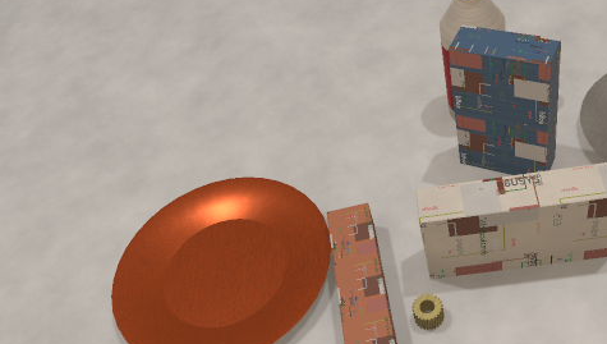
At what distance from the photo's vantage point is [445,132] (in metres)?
0.77

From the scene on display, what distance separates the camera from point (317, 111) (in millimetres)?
844

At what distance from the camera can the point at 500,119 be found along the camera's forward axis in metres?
0.65

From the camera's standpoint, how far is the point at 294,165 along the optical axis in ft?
2.60

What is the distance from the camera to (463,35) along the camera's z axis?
24.64 inches

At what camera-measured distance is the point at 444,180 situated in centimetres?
72.4

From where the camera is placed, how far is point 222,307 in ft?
2.25

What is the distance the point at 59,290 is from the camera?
2.483ft

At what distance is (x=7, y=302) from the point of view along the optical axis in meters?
0.76
